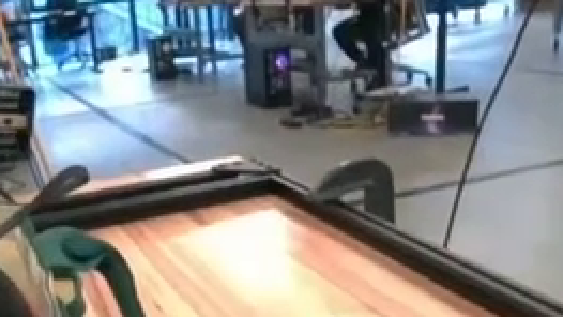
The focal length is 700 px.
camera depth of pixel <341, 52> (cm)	502
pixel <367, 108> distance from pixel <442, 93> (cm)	47
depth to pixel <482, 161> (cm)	375
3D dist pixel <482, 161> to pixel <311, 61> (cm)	162
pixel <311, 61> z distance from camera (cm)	498
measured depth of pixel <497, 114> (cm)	472
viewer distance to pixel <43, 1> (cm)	522
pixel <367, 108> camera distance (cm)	476
